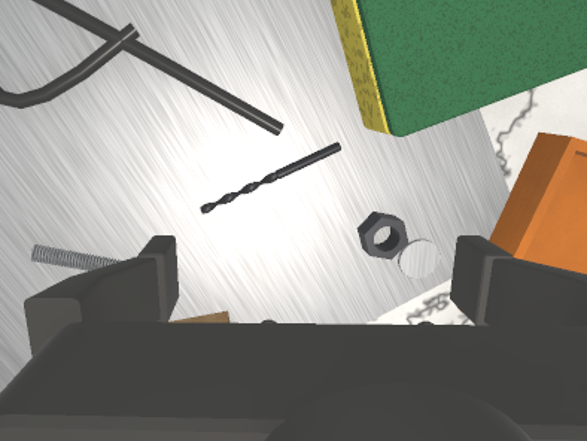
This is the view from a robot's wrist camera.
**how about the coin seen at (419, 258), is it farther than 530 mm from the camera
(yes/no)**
no

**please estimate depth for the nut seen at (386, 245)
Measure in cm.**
about 20.3 cm

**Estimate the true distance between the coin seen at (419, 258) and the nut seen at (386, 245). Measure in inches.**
about 0.8 in

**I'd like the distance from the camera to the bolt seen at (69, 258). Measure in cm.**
about 16.9 cm

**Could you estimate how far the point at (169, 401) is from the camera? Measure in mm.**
about 63 mm

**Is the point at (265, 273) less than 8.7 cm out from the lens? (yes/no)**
no

